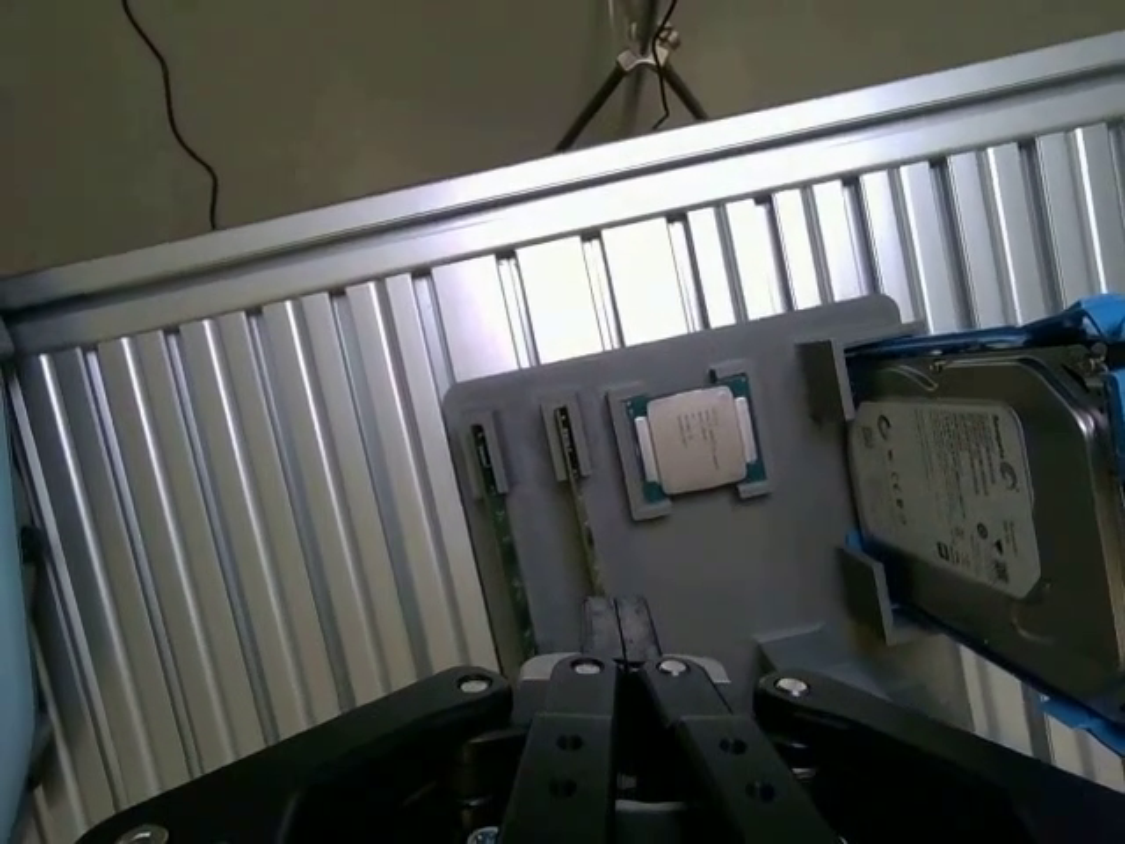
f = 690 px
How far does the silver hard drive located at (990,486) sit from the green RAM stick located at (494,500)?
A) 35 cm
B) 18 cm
B) 18 cm
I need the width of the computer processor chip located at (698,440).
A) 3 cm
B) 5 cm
B) 5 cm
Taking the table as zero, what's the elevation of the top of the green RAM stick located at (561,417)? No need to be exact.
4 cm
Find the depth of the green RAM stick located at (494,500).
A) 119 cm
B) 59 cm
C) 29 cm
C) 29 cm
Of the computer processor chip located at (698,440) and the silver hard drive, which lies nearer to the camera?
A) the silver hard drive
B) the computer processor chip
A) the silver hard drive
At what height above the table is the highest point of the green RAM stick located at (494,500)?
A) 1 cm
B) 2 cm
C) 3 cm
C) 3 cm
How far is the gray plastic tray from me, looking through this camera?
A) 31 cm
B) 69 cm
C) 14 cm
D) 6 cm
A) 31 cm
